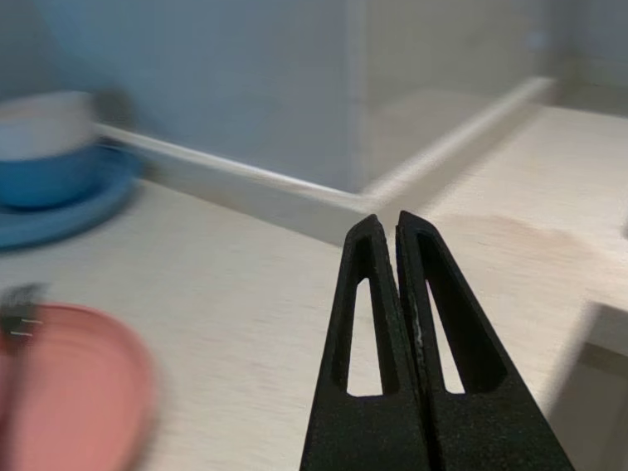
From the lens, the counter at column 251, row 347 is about 0.378 meters away.
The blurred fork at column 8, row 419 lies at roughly 0.318 meters from the camera.
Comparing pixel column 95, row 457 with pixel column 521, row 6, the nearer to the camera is pixel column 95, row 457.
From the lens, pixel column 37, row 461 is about 0.293 meters away.
